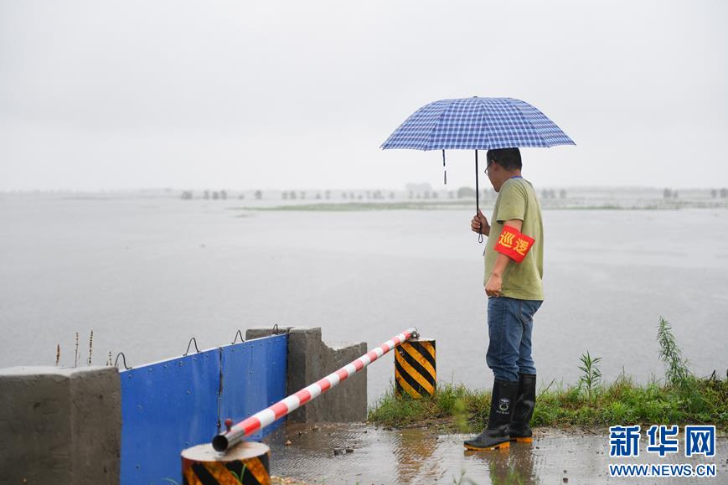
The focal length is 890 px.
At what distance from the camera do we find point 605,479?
555 centimetres

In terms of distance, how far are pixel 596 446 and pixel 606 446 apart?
0.07 m

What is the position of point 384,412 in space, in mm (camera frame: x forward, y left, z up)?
(7945, -188, -1523)

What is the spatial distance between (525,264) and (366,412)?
12.0ft

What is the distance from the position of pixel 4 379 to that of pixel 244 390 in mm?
2677

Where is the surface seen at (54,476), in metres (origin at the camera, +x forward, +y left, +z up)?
(4.49, 1.57, -1.18)

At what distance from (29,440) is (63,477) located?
9.9 inches

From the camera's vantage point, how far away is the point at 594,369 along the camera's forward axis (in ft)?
45.4

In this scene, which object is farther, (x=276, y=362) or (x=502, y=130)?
(x=276, y=362)

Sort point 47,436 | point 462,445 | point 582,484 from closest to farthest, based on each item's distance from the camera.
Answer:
point 47,436
point 582,484
point 462,445

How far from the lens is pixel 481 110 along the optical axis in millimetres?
6423

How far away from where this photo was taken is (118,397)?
4.91 m

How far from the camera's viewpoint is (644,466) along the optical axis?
229 inches

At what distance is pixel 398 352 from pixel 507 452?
2.27 meters

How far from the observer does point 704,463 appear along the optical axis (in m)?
5.88

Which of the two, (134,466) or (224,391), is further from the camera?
(224,391)

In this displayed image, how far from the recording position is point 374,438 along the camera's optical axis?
708cm

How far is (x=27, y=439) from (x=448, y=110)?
3672mm

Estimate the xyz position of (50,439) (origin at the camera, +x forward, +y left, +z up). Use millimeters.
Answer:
(4503, 1591, -1000)

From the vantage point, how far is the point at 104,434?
4780 millimetres

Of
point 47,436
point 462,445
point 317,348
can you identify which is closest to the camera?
point 47,436

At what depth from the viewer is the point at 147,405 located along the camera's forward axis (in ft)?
17.9

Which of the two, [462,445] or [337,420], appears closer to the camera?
[462,445]
